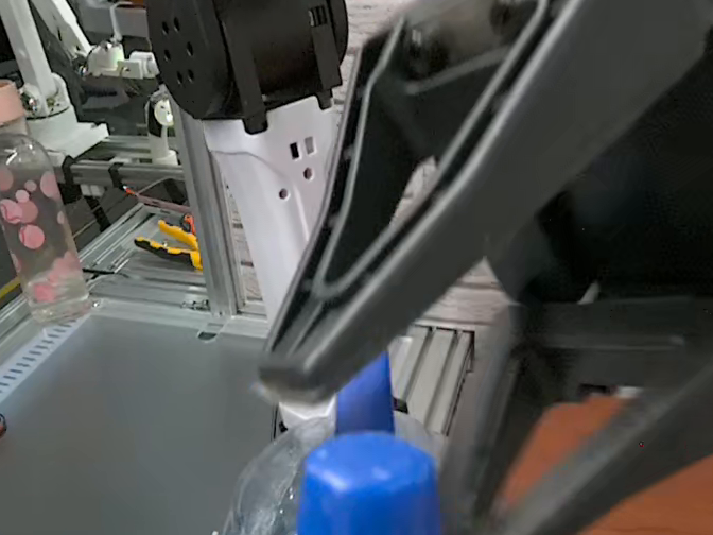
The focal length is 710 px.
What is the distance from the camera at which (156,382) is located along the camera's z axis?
0.768m

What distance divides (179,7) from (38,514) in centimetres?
45.5

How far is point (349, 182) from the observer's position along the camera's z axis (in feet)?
0.466

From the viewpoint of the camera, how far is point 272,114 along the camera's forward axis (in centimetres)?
39.0

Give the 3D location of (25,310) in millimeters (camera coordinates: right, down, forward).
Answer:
(-417, 55, 912)

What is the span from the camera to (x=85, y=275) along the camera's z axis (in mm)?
979

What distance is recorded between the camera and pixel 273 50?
1.248 feet

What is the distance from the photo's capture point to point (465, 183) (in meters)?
0.106

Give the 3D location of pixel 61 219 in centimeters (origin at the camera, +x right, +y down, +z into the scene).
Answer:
(-34.4, -4.8, 85.2)

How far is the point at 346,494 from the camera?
6.6 centimetres

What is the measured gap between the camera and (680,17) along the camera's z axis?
10.9 centimetres

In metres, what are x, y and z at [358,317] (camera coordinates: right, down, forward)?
(0.000, 0.008, 0.108)

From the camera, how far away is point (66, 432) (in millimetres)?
711
